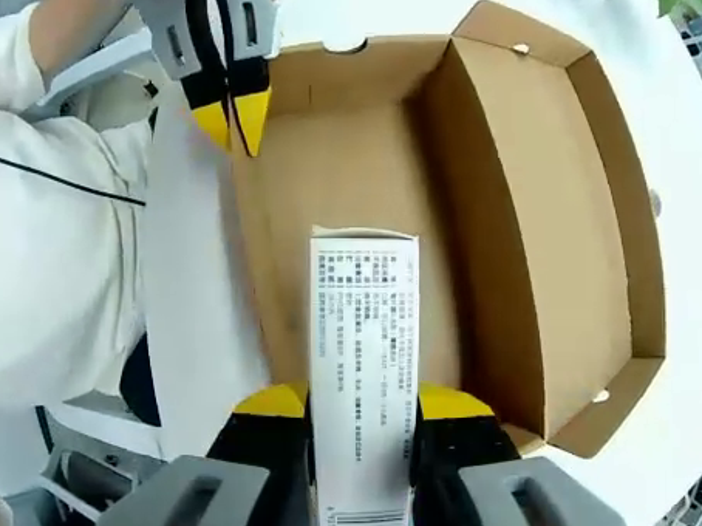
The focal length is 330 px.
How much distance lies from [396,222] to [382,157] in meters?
0.06

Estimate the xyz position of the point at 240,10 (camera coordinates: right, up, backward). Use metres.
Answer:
(-0.060, 0.134, -0.127)

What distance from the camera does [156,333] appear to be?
23.9 centimetres

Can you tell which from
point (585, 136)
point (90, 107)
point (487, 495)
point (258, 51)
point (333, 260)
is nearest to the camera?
point (487, 495)

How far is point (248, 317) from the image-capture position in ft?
0.81

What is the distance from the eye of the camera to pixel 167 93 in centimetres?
25.1

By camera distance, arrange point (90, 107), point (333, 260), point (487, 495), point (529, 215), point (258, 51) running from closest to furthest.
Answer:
point (487, 495), point (333, 260), point (258, 51), point (529, 215), point (90, 107)

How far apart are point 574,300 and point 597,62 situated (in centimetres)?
21.9

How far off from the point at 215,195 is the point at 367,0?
27.1 centimetres

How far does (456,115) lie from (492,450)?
0.703 ft

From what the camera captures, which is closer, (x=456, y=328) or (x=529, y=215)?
(x=529, y=215)

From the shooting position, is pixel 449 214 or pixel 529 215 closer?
pixel 529 215

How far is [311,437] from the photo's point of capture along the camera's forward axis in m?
0.08

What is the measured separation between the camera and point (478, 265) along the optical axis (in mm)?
233

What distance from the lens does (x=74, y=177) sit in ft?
0.80

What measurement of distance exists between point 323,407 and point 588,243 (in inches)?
9.12

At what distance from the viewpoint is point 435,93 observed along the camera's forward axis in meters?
0.23

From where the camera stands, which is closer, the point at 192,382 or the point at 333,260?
the point at 333,260

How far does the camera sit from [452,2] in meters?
0.28

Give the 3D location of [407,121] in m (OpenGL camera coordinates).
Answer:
(0.050, 0.124, -0.265)

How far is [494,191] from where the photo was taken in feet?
0.64

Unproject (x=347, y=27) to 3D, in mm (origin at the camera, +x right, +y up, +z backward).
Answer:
(-4, 241, -270)

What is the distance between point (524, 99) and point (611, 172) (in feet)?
0.36
